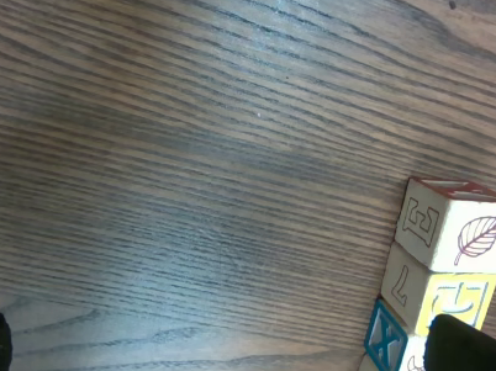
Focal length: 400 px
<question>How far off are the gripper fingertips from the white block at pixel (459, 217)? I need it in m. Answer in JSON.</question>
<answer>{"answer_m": 0.112}</answer>
